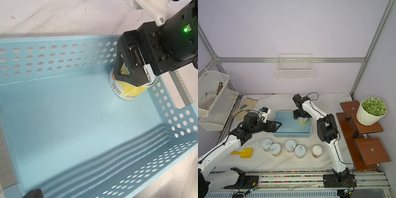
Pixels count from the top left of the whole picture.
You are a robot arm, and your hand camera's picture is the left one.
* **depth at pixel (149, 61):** 222 millimetres.
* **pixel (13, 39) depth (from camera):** 221 millimetres.
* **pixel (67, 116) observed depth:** 292 millimetres.
